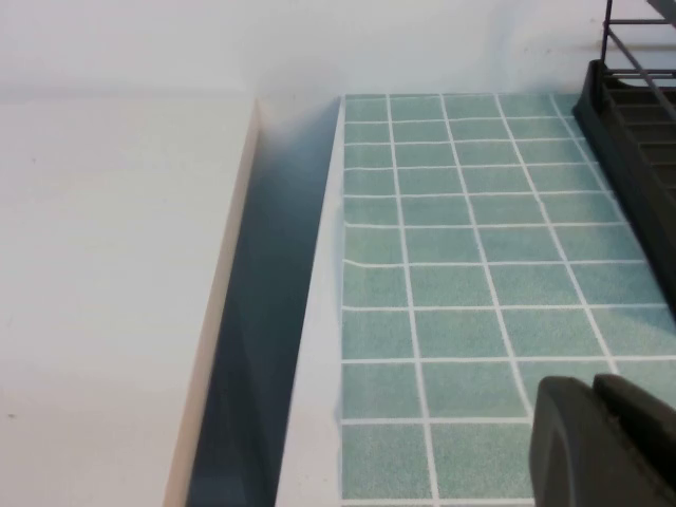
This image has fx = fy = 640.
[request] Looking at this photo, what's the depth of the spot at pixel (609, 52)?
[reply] 601 millimetres
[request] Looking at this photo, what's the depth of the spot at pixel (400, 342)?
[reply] 386 millimetres
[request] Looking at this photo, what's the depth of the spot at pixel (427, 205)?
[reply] 502 millimetres
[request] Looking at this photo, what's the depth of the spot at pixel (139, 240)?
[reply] 492 millimetres
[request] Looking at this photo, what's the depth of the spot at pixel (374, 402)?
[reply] 352 millimetres
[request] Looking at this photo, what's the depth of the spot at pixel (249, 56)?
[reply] 635 millimetres
